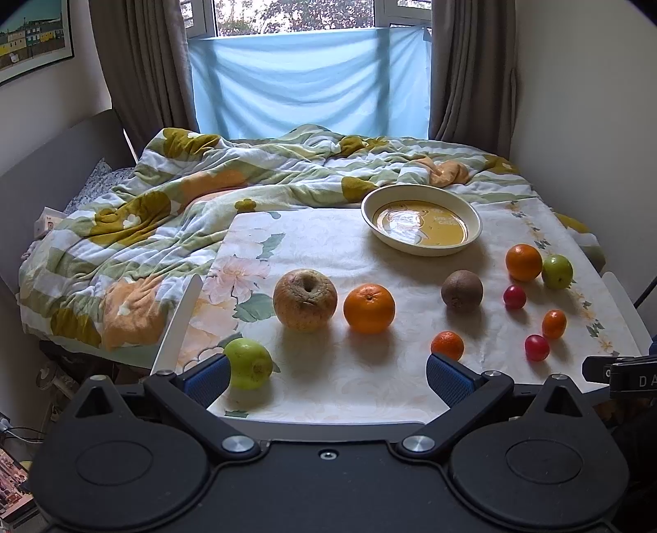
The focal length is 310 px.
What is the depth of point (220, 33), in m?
1.117
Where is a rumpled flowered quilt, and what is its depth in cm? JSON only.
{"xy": [135, 229], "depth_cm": 85.3}
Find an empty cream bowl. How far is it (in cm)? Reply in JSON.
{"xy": [421, 223], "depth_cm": 48.6}
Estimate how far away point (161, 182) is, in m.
0.996
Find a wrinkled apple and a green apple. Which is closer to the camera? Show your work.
Wrinkled apple: at (305, 300), depth ~ 30.9 cm
Green apple: at (249, 363), depth ~ 27.5 cm
Comparison: 27.5 < 30.9
Closer: green apple
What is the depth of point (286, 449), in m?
0.060
